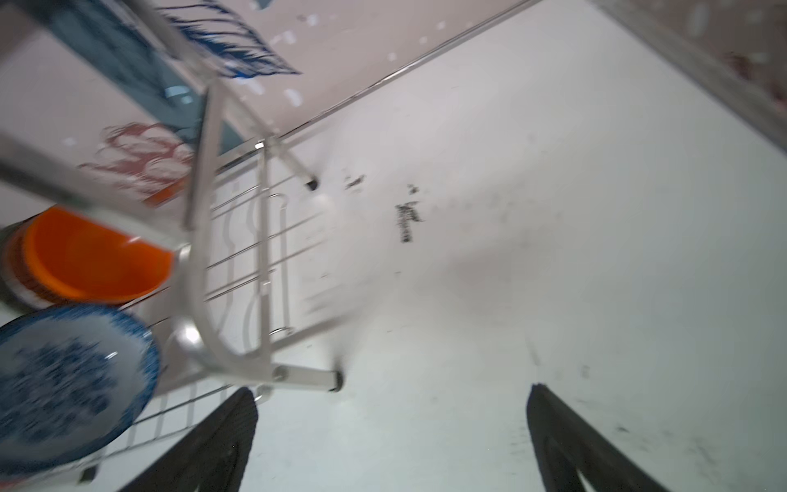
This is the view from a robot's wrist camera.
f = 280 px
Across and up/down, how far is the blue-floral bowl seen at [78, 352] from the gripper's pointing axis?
left: 29.6 centimeters / down: 11.8 centimeters

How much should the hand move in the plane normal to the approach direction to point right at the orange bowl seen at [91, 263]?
left: 31.4 centimeters / down: 6.2 centimeters

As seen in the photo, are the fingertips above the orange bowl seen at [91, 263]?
no

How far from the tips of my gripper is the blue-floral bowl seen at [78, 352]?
34.5 centimeters

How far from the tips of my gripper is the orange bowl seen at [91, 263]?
37.3 centimeters

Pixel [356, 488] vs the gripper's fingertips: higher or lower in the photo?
lower

